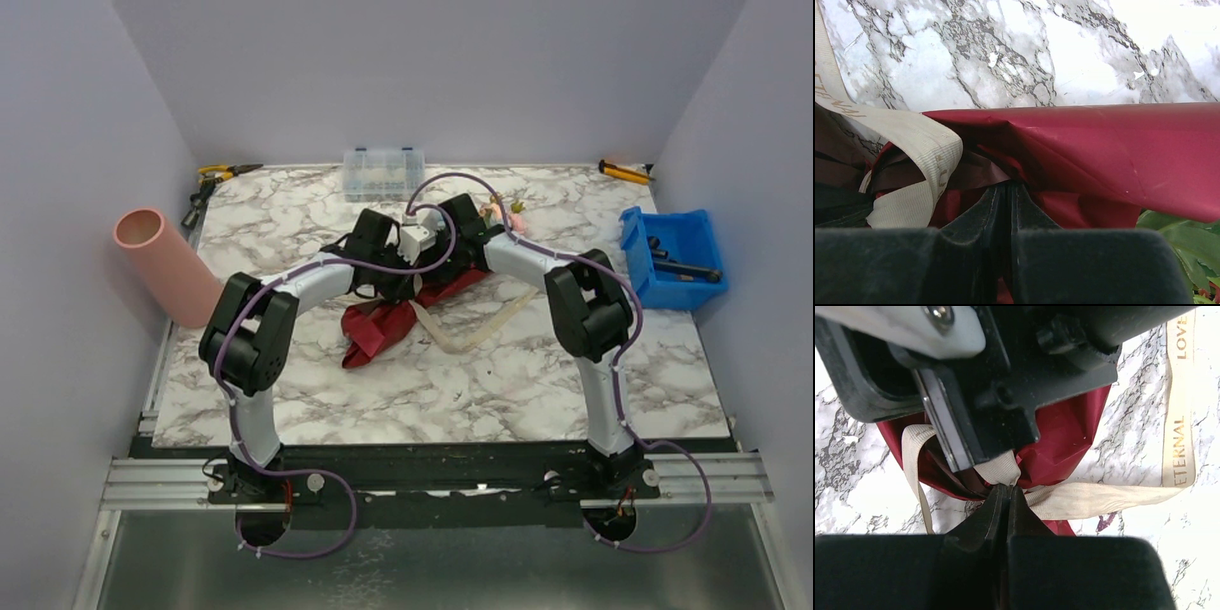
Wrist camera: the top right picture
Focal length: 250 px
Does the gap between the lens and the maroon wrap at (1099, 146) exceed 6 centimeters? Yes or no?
Yes
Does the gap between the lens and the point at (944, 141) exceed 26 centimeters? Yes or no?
No
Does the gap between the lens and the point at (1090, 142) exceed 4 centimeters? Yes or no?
Yes
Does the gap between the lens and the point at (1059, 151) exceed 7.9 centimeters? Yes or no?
Yes
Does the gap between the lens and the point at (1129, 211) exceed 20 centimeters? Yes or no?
No
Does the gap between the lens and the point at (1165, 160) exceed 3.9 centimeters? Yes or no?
Yes
